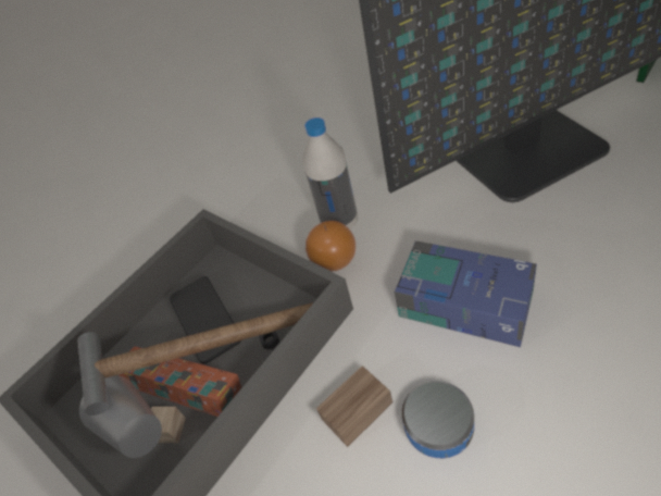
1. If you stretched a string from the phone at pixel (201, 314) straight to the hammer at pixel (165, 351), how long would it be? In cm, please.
approx. 12.4cm
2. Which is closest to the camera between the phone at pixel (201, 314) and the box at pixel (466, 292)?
the box
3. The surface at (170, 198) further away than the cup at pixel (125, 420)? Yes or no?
yes
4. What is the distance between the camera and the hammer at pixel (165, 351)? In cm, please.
approx. 71.9cm
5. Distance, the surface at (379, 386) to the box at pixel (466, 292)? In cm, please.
approx. 16.8cm
